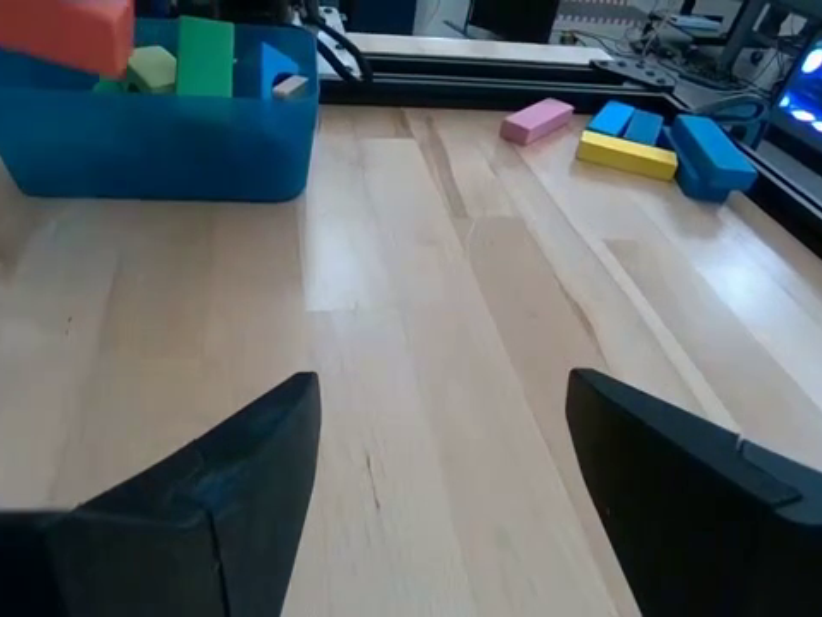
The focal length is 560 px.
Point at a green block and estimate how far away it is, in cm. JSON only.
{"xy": [206, 36], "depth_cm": 30.4}
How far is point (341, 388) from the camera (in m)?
0.24
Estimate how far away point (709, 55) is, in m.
3.43
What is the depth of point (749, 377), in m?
0.27
